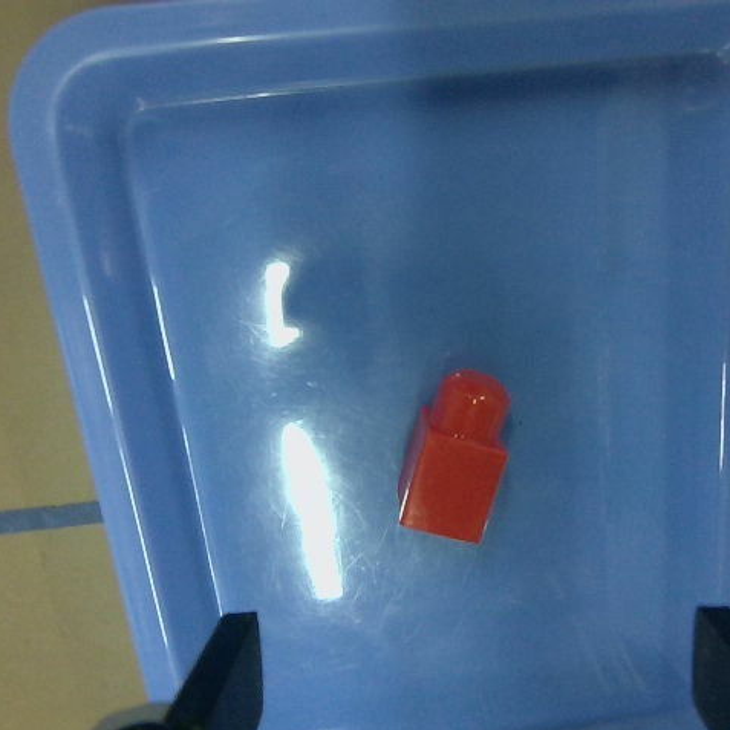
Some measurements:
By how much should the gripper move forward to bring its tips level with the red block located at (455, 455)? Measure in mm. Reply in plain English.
About 92 millimetres along the axis.

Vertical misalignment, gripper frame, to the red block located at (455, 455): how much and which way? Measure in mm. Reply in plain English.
The red block located at (455, 455) is 17 millimetres up.

